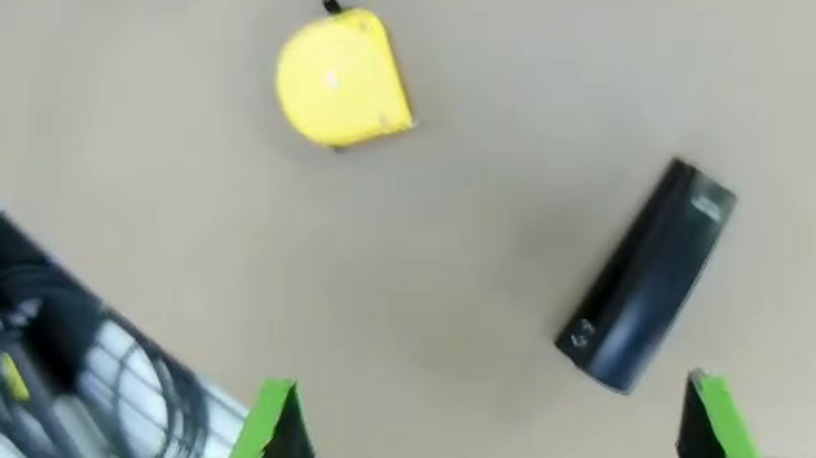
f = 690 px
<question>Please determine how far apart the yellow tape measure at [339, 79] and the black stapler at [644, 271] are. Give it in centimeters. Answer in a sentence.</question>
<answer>Measured point to point, the yellow tape measure and the black stapler are 17.1 centimetres apart.</answer>
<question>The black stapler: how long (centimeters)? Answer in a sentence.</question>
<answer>Measured end to end, the black stapler is approximately 11.1 centimetres.</answer>
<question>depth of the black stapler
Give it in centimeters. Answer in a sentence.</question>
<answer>The z-distance from the camera to the black stapler is 32.2 centimetres.</answer>
